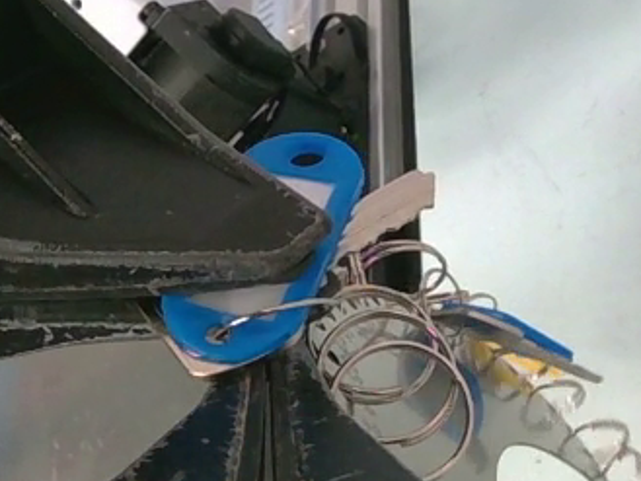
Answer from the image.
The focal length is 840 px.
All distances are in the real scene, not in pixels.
The segment joining the spot at pixel (36, 63) and the spot at pixel (125, 316) has a length of 2 inches.
The spot at pixel (244, 53) has a depth from the camera of 17 inches.
Going straight from the spot at pixel (18, 71) to the spot at pixel (75, 402) covers 21 inches.
Of the spot at pixel (75, 402) and the spot at pixel (299, 343), the one nearer the lens is the spot at pixel (299, 343).
As the crow flies, the spot at pixel (244, 53) to the spot at pixel (299, 343) is 13 inches.
The spot at pixel (36, 63) sits deeper in the scene than the spot at pixel (125, 316), by 1 inch.
The range from the camera to the spot at pixel (308, 464) is 3 inches.
From where the picture was taken, the spot at pixel (18, 71) is about 6 inches away.
